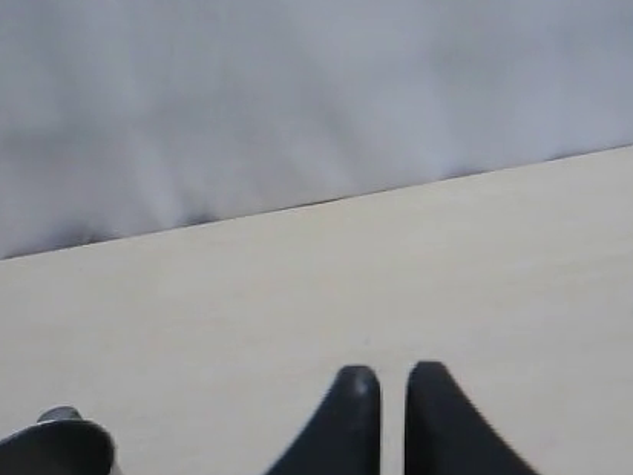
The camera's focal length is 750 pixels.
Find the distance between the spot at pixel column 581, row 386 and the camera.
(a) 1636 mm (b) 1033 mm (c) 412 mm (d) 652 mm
c
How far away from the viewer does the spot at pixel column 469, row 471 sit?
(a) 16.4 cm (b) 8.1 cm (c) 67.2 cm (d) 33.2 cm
b
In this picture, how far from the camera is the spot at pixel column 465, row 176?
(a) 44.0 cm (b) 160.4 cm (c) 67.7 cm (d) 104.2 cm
c
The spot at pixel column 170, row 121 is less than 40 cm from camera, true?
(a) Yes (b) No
b
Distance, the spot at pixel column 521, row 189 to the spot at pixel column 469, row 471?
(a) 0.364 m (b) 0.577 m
b
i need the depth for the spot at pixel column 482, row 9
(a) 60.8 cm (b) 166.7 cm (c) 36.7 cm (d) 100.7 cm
a
